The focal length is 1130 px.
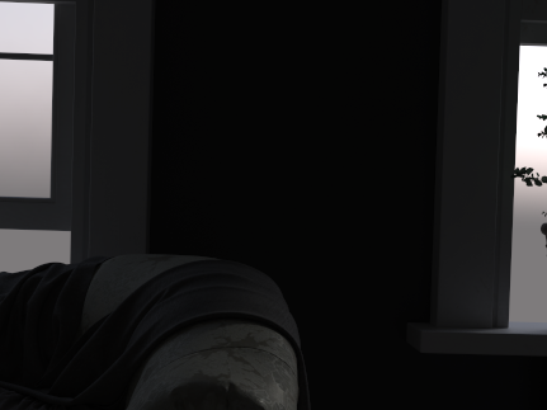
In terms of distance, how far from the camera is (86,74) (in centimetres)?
360

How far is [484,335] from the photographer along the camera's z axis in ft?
11.2

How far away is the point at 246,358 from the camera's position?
2182 millimetres

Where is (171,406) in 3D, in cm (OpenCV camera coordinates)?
(-18, 36, 201)

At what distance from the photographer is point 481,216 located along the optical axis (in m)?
3.58

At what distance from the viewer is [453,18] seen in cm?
359

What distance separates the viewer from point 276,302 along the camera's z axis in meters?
2.50

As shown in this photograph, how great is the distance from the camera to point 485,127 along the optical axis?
11.8ft

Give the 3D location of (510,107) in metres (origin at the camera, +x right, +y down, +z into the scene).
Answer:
(0.76, -0.31, 3.62)

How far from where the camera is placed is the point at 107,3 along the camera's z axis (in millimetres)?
3563

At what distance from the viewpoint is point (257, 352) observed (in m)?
2.22

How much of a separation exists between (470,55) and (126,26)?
1.08 m

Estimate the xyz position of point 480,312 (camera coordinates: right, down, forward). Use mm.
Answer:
(663, 346, 3577)

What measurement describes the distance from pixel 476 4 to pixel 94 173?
132cm
